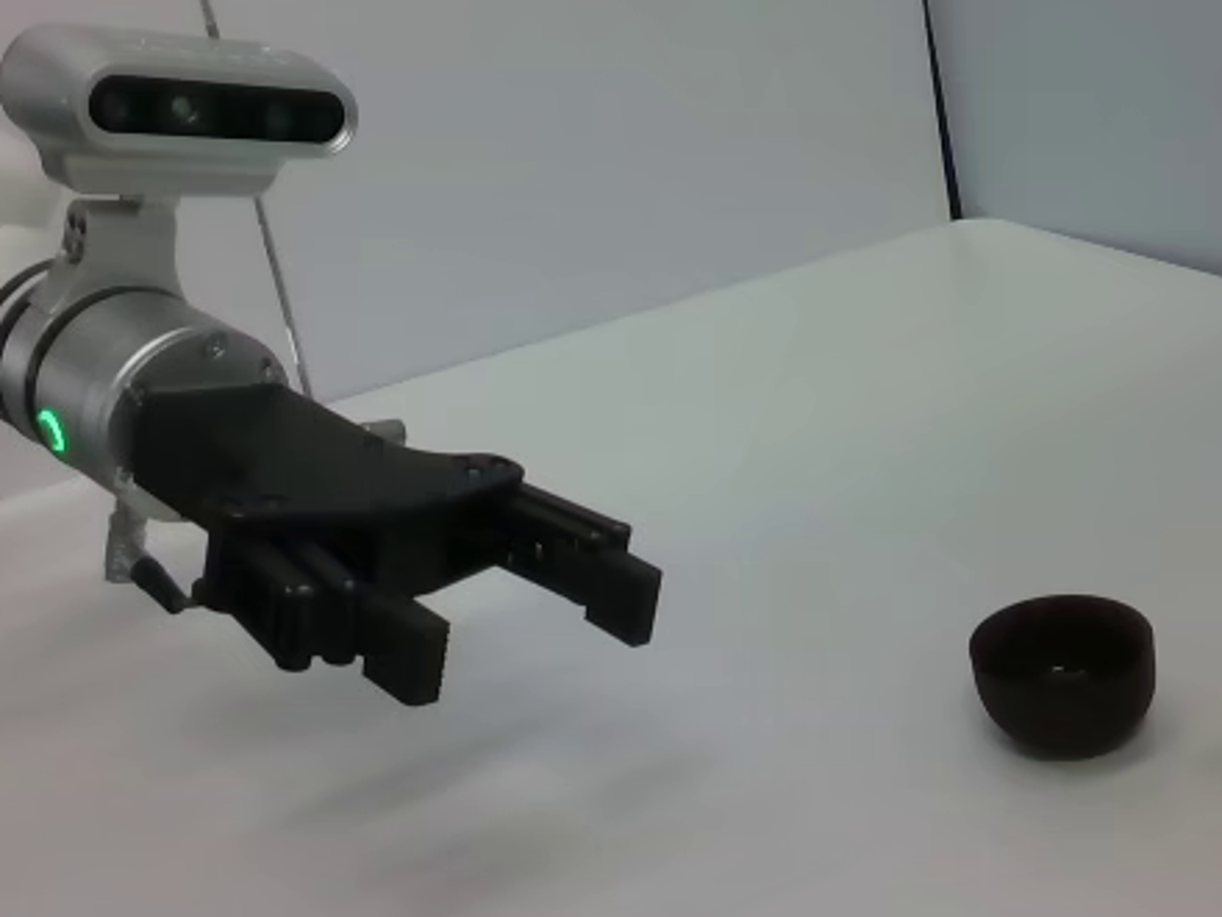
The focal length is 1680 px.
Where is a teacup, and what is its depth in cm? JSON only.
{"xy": [1067, 673], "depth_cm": 48.5}
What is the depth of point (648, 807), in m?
0.48
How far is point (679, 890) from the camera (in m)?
0.44
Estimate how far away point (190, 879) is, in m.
0.48
